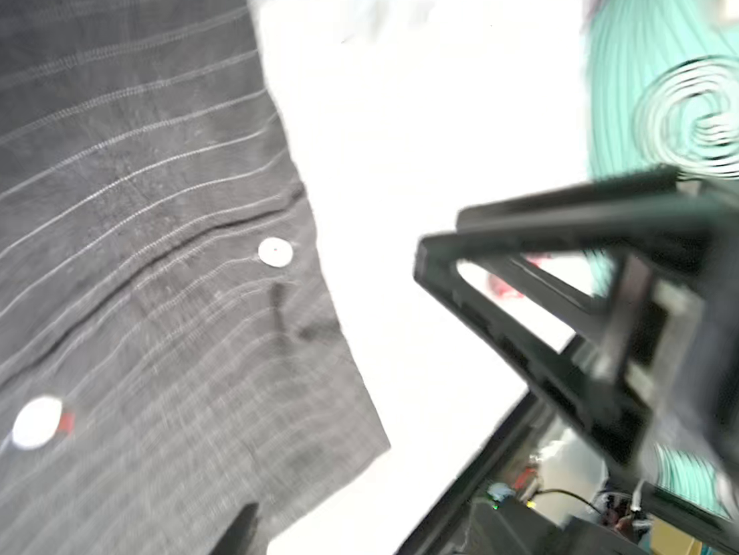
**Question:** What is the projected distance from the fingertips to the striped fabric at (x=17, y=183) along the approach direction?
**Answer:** 9.7 cm.

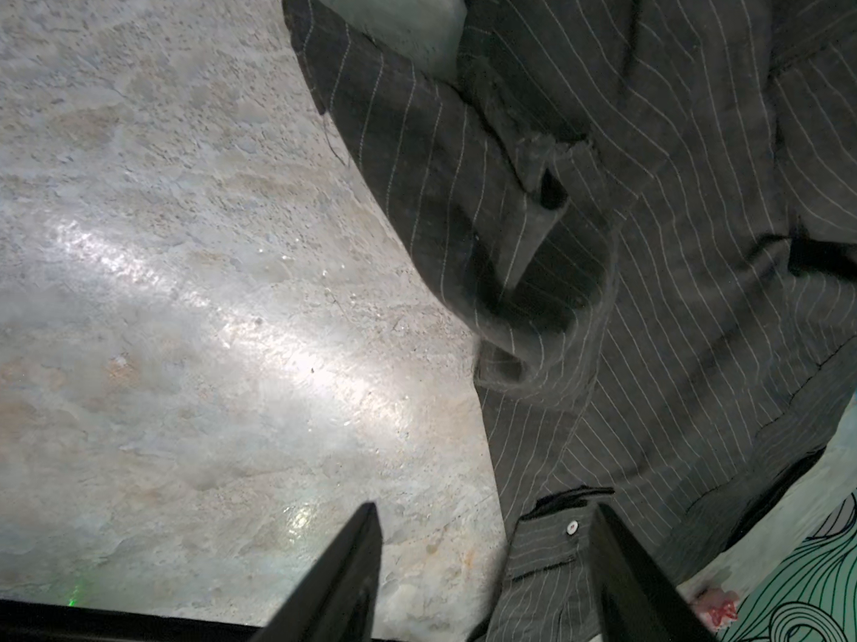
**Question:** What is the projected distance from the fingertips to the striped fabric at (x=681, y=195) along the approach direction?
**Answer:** 19.9 cm.

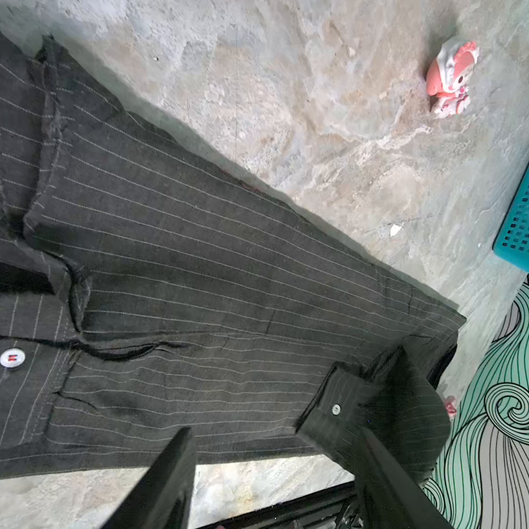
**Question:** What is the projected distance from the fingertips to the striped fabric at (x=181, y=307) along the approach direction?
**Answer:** 13.2 cm.

